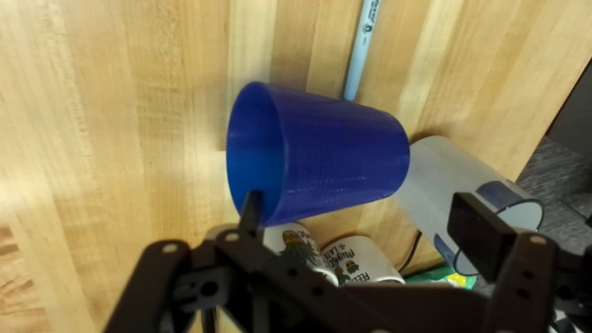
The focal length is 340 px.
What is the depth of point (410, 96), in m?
0.261
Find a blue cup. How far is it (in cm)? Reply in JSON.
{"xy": [317, 147], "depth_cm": 15.8}
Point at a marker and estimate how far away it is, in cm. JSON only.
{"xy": [366, 24], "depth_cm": 20.4}
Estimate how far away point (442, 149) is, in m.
0.268
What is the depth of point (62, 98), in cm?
18.2
